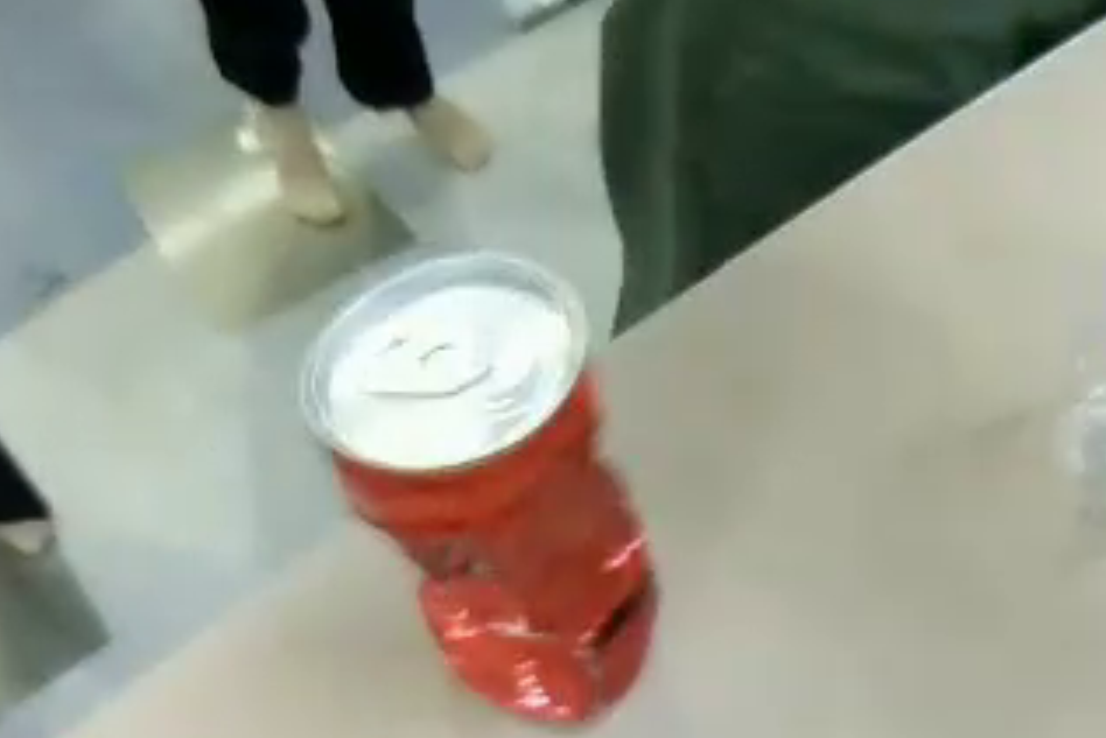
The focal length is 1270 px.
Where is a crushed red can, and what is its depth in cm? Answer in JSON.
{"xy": [446, 382], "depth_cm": 22.1}
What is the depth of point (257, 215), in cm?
160.5
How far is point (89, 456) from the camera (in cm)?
139.8
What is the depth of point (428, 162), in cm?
166.6
